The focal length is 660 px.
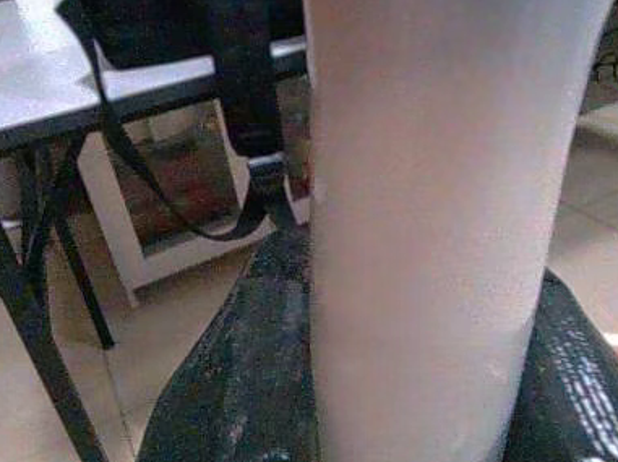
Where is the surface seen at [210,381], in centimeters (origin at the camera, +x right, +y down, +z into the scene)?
(-0.9, 1.5, 6.5)

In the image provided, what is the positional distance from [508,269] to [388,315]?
1.1 centimetres

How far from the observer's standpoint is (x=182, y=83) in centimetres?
55.5

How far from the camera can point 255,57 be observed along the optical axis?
1.643ft

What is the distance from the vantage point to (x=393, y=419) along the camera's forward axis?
0.062 meters

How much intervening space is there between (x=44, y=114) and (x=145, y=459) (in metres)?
0.522

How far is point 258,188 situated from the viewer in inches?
21.88

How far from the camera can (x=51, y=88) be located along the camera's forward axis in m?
0.594

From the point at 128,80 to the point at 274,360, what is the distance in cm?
54.7

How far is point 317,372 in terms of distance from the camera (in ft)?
0.216

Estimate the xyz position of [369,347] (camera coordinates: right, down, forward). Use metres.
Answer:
(0.005, 0.010, 0.059)

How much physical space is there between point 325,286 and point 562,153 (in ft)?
0.079

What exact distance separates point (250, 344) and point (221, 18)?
1.486 ft

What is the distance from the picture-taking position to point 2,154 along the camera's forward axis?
550 mm

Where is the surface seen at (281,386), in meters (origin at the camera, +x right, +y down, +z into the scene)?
(-0.003, 0.015, 0.063)

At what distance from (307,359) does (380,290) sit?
14 millimetres

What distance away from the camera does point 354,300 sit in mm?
59

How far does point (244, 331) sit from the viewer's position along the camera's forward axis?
0.069 m
